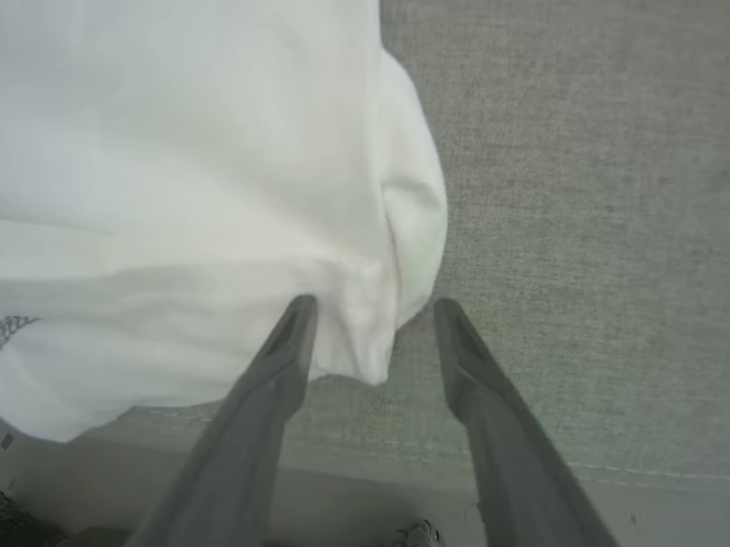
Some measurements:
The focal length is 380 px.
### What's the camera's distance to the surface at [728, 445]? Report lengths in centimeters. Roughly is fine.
10 centimeters

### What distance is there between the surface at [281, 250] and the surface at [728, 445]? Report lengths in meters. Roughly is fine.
0.14 meters

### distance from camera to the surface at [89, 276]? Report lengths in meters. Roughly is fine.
0.10 meters

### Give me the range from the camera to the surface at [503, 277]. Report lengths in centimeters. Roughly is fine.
11 centimeters

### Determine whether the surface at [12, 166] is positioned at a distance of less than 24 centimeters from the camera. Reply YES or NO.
YES

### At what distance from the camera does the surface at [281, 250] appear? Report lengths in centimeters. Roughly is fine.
10 centimeters

